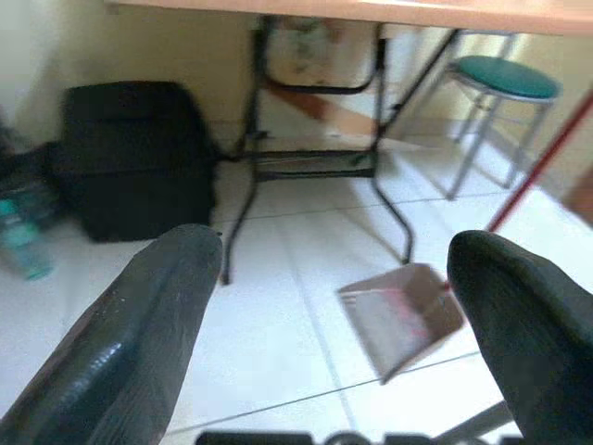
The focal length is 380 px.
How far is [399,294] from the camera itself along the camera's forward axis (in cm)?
100.1

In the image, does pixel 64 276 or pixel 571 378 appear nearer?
pixel 571 378

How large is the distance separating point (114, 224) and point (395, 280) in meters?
0.76

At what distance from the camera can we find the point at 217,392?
0.78 metres

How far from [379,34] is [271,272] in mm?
687

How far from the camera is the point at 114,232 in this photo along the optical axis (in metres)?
0.99

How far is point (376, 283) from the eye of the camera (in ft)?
3.31

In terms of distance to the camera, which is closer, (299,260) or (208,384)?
(208,384)

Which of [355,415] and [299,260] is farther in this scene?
[299,260]

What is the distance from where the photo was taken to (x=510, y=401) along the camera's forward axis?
0.08 m

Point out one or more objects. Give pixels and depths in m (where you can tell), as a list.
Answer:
- green stool [509,80]
- black box [130,158]: 0.924 m

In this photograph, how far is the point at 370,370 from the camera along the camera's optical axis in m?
0.85

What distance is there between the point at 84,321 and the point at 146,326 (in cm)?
1.0

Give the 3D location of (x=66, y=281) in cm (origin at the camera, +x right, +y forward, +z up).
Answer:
(-57.0, 91.4, -13.9)

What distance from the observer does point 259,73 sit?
898mm

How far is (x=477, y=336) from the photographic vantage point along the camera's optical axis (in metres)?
0.09

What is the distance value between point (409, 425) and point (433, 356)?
18.2 cm

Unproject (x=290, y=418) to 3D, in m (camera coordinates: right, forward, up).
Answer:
(-0.018, 0.758, -0.392)
